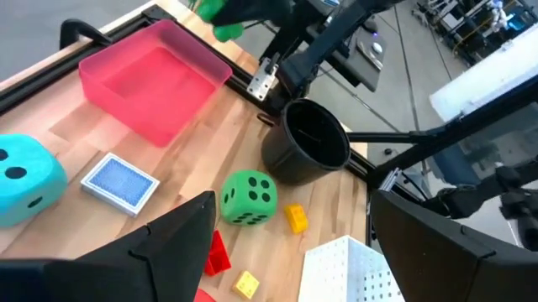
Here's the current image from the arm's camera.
[request] Putting the blue card at (120, 182) and the teal die at (26, 181) in a lunchbox without changing their sideways order in the image, on which side does the teal die at (26, 181) end up: left or right?
[1] left [2] right
[reply] [1] left
[request] Someone named the side of the blue card at (120, 182) that the teal die at (26, 181) is on and got it wrong. Which side did they name, left or right?
[1] right [2] left
[reply] [1] right
[request] With the gripper at the image centre, which of its sides is less likely to bump the pink tray at (155, 80), left or right?
[1] right [2] left
[reply] [1] right
[request] Suppose the robot's fingers can barely span the blue card at (120, 182). Would they span the pink tray at (155, 80)?
[1] yes [2] no
[reply] [2] no
[request] With a close-up lens at one fixed working distance, which of the pink tray at (155, 80) or the blue card at (120, 182) would take less scanning to image completely?
[1] the blue card [2] the pink tray
[reply] [1] the blue card
